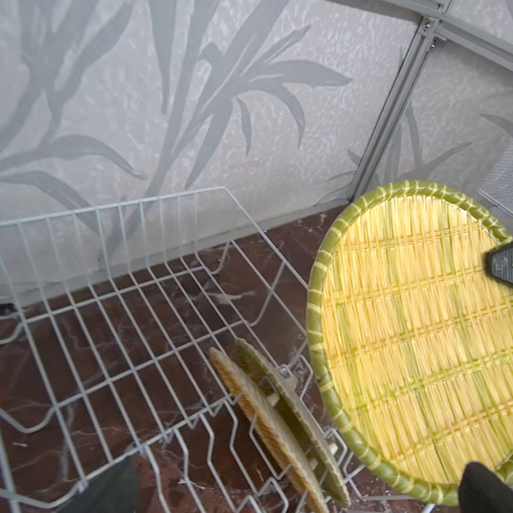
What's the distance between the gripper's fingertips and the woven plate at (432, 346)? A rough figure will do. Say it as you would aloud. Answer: Fifteen centimetres.
